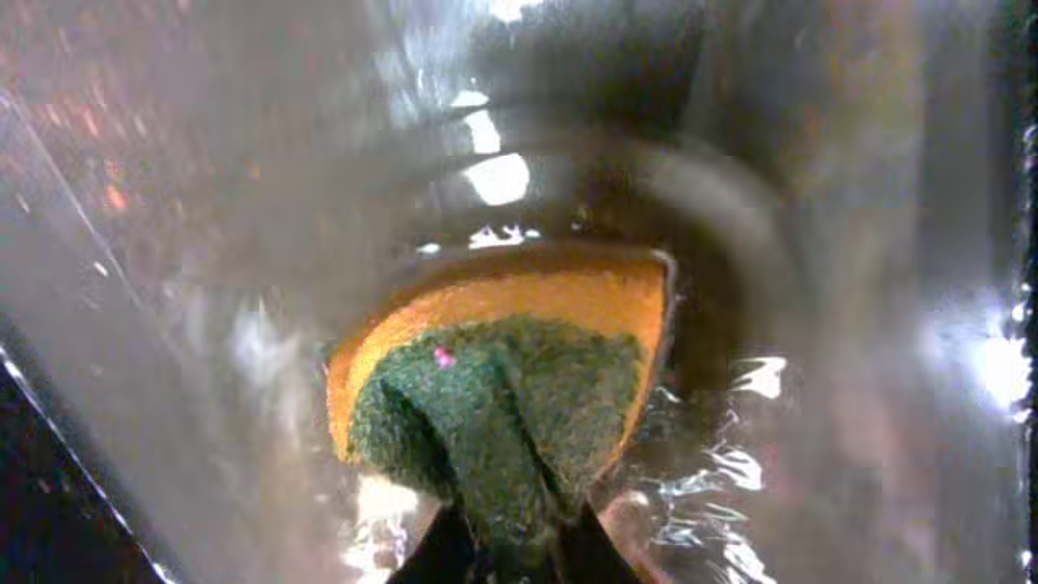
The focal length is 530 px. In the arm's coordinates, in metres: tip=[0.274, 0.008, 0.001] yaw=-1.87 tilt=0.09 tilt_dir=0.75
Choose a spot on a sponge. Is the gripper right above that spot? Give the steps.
Sponge: at (505, 390)
Where the gripper would land: (514, 472)
Error right in the image ≈ 0.000 m
Error up in the image ≈ 0.029 m
Image right, in the arm's axes = (cos(yaw), sin(yaw)) = (cos(-1.87), sin(-1.87)) = (-0.295, -0.956)
Image up, in the arm's axes = (-sin(yaw), cos(yaw)) = (0.956, -0.295)
Move = error right × image right + error up × image up = 0.000 × (-0.295, -0.956) + 0.029 × (0.956, -0.295) = (0.028, -0.009) m
New position = tip + move = (0.274, 0.008) + (0.028, -0.009) = (0.302, -0.001) m
Distance to move = √(0.028² + (-0.009)²) = 0.029 m
Lined up (within 0.02 m)? 0.029 ≥ 0.02, so no
